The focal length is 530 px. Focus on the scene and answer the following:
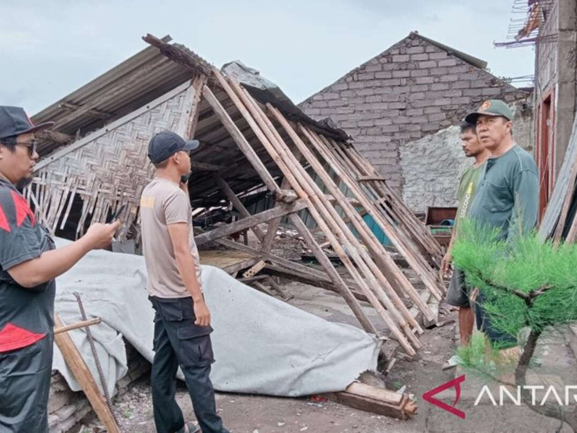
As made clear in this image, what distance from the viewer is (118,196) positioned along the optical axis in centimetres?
469

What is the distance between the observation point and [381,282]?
4791 millimetres

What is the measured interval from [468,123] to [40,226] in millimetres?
2606

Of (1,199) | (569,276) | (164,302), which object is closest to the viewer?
(569,276)

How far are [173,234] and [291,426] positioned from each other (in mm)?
1431

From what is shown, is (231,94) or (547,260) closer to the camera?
(547,260)

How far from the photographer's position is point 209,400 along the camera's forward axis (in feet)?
9.08

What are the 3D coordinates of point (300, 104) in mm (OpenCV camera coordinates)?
(314, -2912, 13699)

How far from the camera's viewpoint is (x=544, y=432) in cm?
226

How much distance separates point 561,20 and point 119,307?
263 inches

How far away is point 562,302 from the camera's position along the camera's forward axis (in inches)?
56.7

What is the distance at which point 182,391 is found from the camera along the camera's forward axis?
3.82m

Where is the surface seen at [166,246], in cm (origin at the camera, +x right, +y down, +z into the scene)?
(-64, 16, 278)

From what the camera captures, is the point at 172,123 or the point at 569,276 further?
the point at 172,123

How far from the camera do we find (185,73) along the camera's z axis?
4.88 meters

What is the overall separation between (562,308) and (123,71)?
4099 mm

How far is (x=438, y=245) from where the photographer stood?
8.74m

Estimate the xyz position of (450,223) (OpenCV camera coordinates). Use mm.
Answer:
(3251, 133, 10494)

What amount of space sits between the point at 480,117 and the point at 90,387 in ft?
9.00

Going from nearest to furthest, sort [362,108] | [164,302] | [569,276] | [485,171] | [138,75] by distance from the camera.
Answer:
[569,276]
[164,302]
[485,171]
[138,75]
[362,108]

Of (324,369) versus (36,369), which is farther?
(324,369)

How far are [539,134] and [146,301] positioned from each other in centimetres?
838

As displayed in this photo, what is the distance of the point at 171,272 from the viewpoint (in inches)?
110
